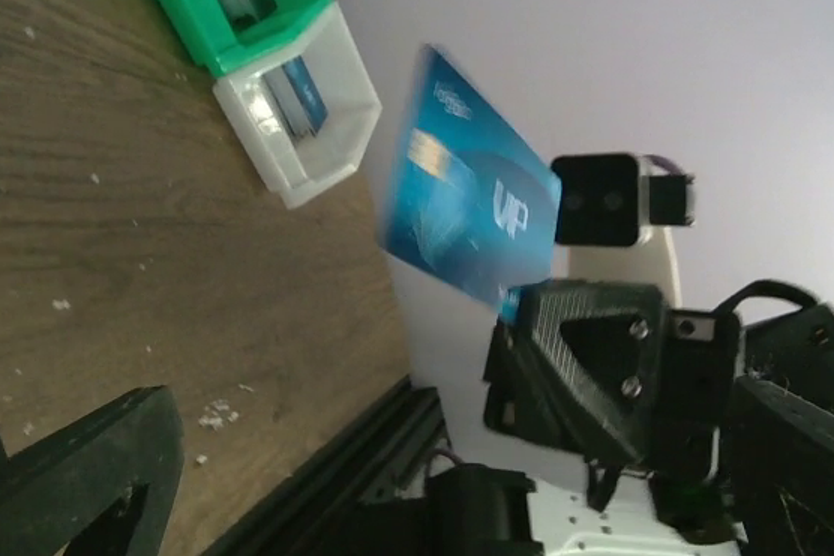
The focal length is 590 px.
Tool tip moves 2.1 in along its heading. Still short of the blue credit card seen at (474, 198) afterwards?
yes
